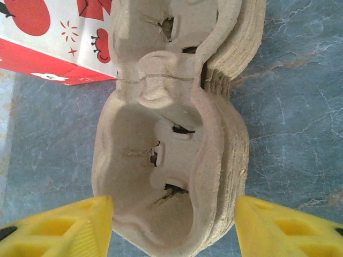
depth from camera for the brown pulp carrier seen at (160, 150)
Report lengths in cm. 17.3
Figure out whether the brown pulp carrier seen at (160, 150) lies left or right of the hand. left
